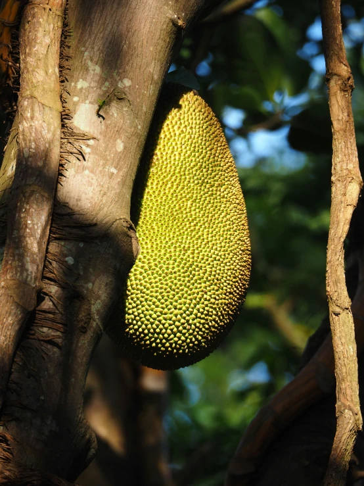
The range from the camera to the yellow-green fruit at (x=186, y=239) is 1.28 meters.
